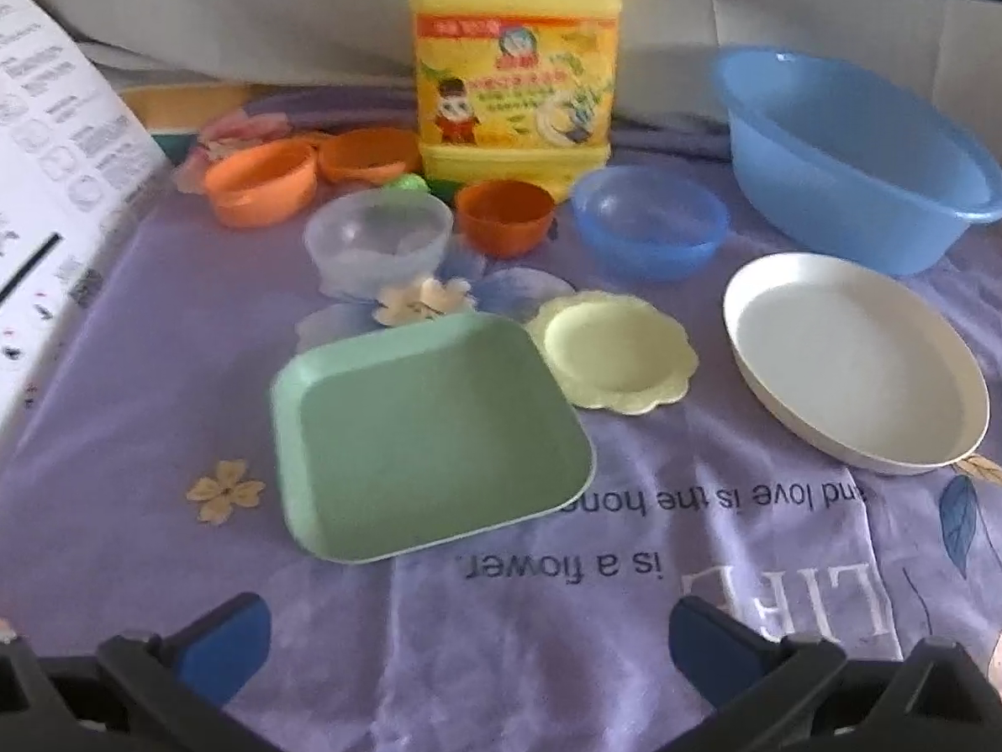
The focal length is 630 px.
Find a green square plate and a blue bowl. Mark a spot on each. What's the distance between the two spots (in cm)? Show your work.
Green square plate: at (431, 435), depth ≈ 30.6 cm
Blue bowl: at (650, 220), depth ≈ 41.3 cm
Difference in the image plane ≈ 21.5 cm
Depth difference = 41.3 - 30.6 = 10.7 cm
Straight-line distance = sqrt(difference in the image plane^2 + depth difference^2) = sqrt(21.5^2 + 10.7^2) = 24.0 cm
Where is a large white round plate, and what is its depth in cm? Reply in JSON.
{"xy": [856, 363], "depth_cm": 33.3}
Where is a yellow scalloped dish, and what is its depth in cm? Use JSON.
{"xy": [616, 351], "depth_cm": 34.1}
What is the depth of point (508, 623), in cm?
24.4
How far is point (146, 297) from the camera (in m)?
0.393
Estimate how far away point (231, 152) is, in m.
0.516
